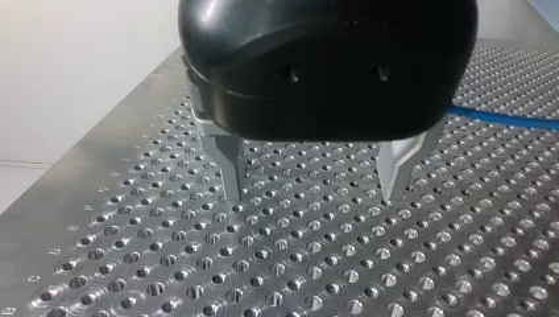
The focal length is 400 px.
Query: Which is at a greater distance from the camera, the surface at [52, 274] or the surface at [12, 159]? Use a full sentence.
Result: Comparing the surface at [52, 274] with the surface at [12, 159], the object at greater depth is the surface at [12, 159].
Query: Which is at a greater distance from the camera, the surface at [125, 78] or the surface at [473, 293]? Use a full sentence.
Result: Comparing the surface at [125, 78] with the surface at [473, 293], the object at greater depth is the surface at [125, 78].
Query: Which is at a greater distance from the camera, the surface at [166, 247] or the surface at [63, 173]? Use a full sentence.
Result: Comparing the surface at [166, 247] with the surface at [63, 173], the object at greater depth is the surface at [63, 173].
